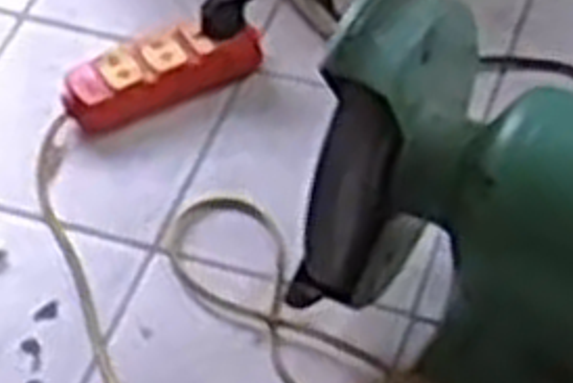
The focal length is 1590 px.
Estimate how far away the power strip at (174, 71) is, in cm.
126.0
